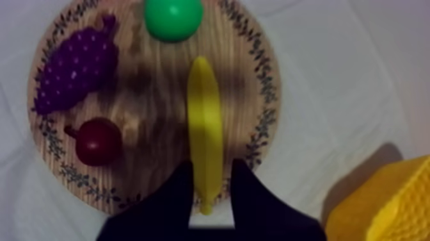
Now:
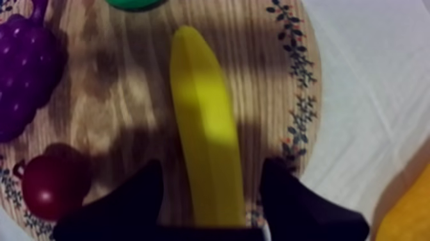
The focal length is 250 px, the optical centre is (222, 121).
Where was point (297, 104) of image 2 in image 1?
[263, 112]
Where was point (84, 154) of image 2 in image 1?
[120, 126]
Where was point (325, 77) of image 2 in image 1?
[284, 99]
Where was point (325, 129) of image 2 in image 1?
[282, 133]
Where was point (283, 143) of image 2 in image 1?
[251, 136]
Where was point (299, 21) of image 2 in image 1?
[269, 60]
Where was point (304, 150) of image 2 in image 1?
[265, 143]
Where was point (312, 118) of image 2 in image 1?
[272, 122]
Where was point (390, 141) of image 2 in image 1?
[336, 151]
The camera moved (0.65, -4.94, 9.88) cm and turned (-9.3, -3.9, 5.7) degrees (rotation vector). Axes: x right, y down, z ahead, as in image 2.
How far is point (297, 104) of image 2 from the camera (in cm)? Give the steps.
Same point in image 1: (263, 112)
Lens distortion: small
Corrected for the turn = (263, 112) rotated by (9.3, 3.9, -5.7) degrees = (279, 65)
Shift in y = 65 - 104 = -39 px
Pixels from centre = 65 - 121 = -56 px
Depth = (focal length * move down - pixels from centre * move ahead) / shift = (250 * (-4.94) - (-56) * 9.88) / (-39) = (-1235 - (-553.28)) / (-39) = -681.72 / (-39) = 17.5 cm
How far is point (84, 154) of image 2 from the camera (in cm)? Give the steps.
Same point in image 1: (120, 126)
Lens distortion: too large to triangulate
Depth by eye ≈ 16.3 cm
